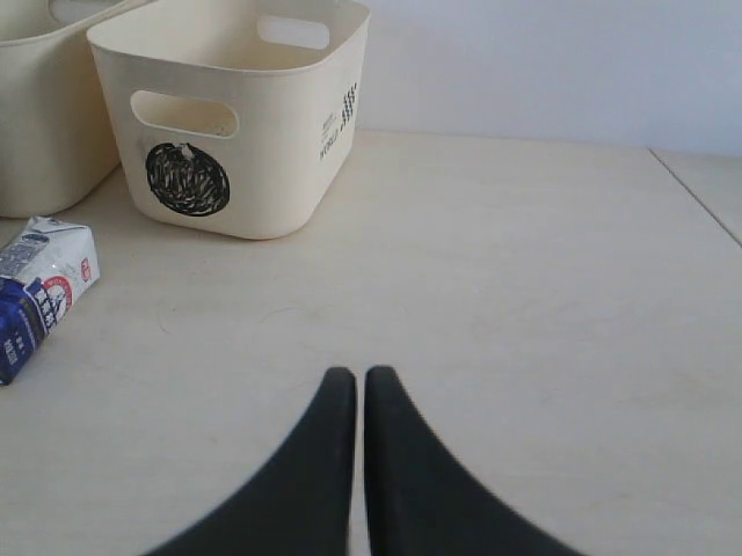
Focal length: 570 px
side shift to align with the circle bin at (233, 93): left by 8.5 cm
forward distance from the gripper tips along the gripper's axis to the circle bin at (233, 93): 29.1 cm
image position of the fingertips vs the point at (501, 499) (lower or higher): higher
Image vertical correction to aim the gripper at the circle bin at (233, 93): up
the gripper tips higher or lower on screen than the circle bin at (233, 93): lower
